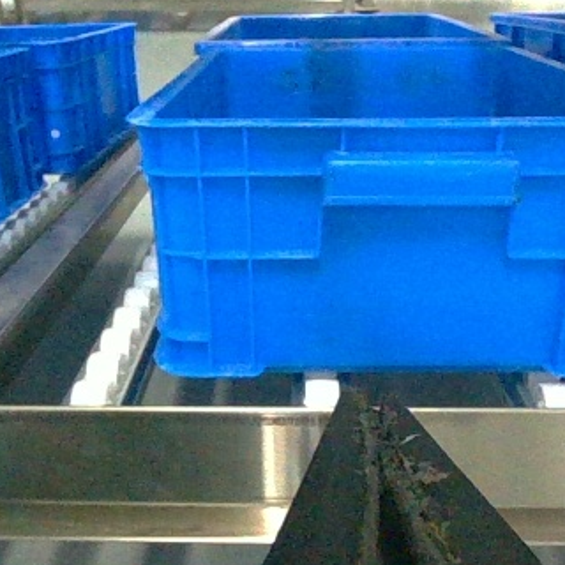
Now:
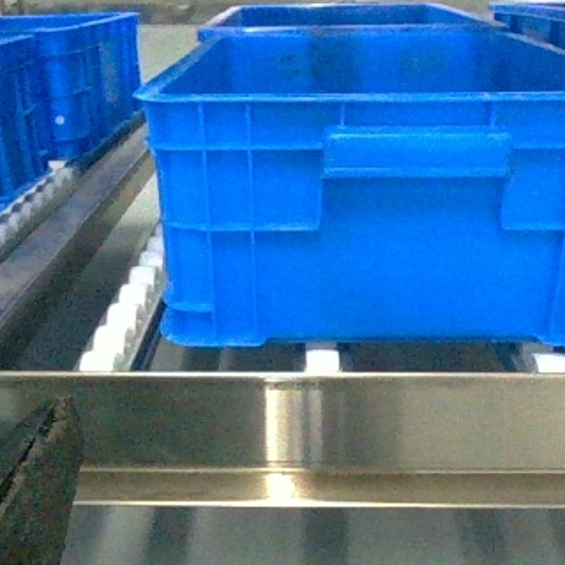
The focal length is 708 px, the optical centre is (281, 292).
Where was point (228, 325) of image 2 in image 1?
[225, 355]
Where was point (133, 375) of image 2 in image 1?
[124, 409]
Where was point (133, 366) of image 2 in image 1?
[126, 395]
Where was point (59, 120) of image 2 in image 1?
[54, 134]
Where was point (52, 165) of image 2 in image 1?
[46, 179]
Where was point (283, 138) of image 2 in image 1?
[281, 164]
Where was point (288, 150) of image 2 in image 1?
[287, 177]
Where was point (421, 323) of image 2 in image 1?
[423, 353]
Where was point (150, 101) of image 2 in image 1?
[144, 126]
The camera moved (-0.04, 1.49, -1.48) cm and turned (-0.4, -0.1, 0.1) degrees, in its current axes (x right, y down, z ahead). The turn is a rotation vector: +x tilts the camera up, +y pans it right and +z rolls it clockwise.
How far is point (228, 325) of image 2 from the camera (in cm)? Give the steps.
Match in image 1: (225, 355)
Lens distortion: small
With the camera's turn undone = (225, 355) rotated by (0.4, 0.1, -0.1) degrees = (226, 350)
Parallax in y = 350 - 325 = 25 px
Pixels from centre = 350 - 292 = 58 px
Depth = (focal length * move down - pixels from centre * move ahead) / parallax = (708 * 1.49 - 58 * (-1.48)) / 25 = (1054.92 - (-85.84)) / 25 = 1140.76 / 25 = 45.6 cm
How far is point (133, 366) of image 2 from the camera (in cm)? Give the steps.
Match in image 1: (126, 395)
Lens distortion: small
With the camera's turn undone = (126, 395) rotated by (0.4, 0.1, -0.1) degrees = (128, 390)
Parallax in y = 390 - 366 = 24 px
Pixels from centre = 390 - 292 = 98 px
Depth = (focal length * move down - pixels from centre * move ahead) / parallax = (708 * 1.49 - 98 * (-1.48)) / 24 = (1054.92 - (-145.04)) / 24 = 1199.96 / 24 = 50.0 cm
